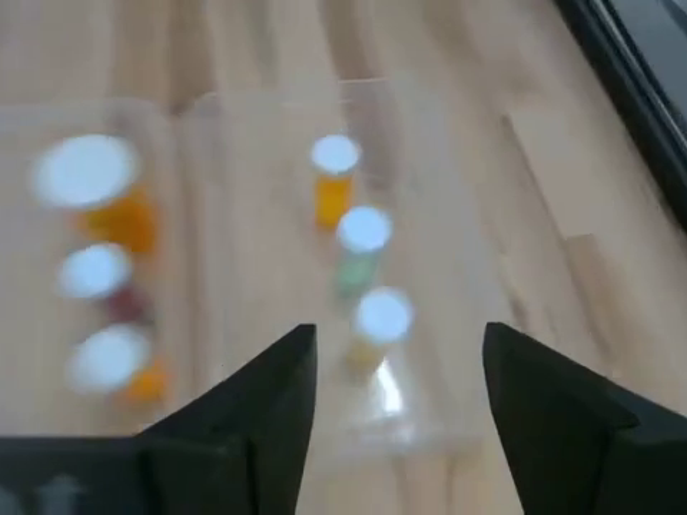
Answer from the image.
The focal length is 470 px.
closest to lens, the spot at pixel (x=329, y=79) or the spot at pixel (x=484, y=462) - The spot at pixel (x=484, y=462).
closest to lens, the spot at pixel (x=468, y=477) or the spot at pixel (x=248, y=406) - The spot at pixel (x=248, y=406).
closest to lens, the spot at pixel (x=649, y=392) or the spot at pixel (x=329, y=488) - The spot at pixel (x=329, y=488).
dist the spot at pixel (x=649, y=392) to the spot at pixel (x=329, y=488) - 0.20 m.
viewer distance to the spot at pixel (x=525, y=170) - 0.35 m.
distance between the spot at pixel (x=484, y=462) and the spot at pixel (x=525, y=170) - 0.21 m.
